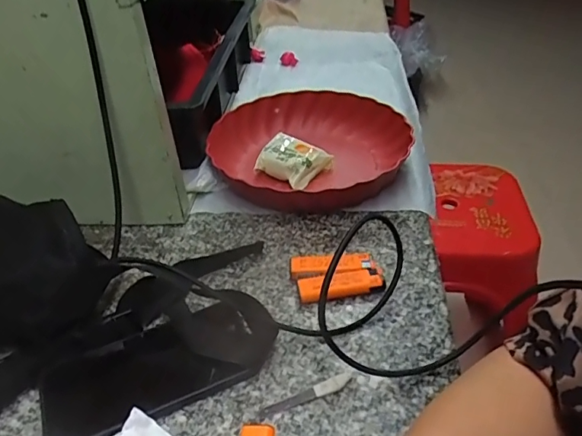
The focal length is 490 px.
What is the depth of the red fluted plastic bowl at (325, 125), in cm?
63.9
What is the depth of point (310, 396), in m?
0.38
